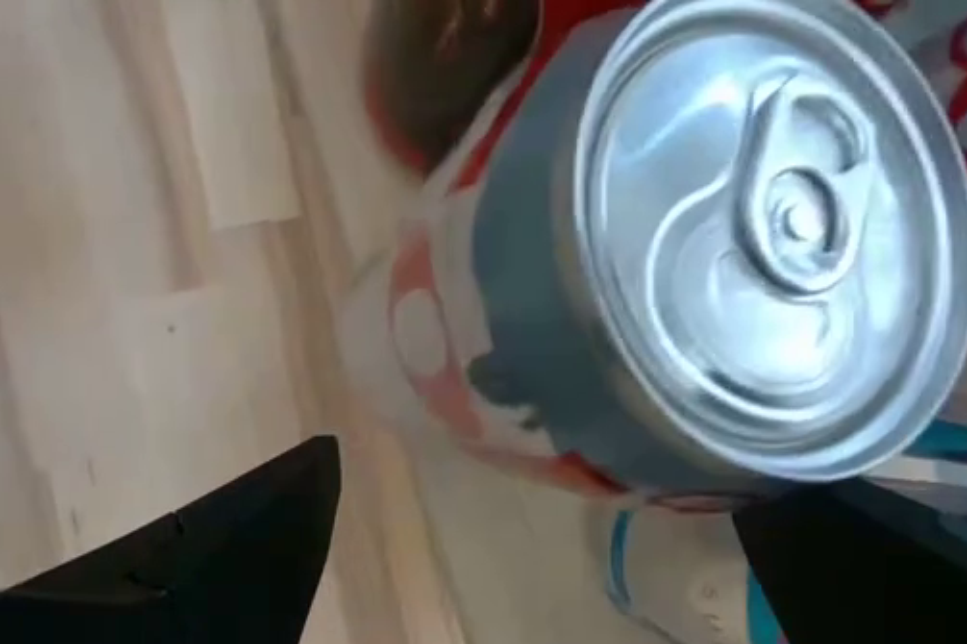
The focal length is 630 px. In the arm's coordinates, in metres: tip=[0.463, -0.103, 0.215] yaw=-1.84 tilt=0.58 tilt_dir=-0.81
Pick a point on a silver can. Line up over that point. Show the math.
Silver can: at (662, 308)
Spot straight below the gripper: (539, 455)
Error right in the picture ≈ -0.007 m, after correcting for the viewing angle (in raw pixels, the point is right of the landing spot)
Error up in the picture ≈ 0.017 m
Picture right, in the arm's axes = (cos(yaw), sin(yaw)) = (cos(-1.84), sin(-1.84)) = (-0.266, -0.964)
Picture up, in the arm's axes = (-sin(yaw), cos(yaw)) = (0.964, -0.266)
Move = error right * picture right + error up * picture up = -0.007 * (-0.266, -0.964) + 0.017 * (0.964, -0.266) = (0.018, 0.002) m
Target = tip + move = (0.463, -0.103) + (0.018, 0.002) = (0.481, -0.101) m
Length of the move = sqrt(0.018^2 + 0.002^2) = 0.018 m
Lined up before moving (within 0.02 m)? 0.018 < 0.02, so yes
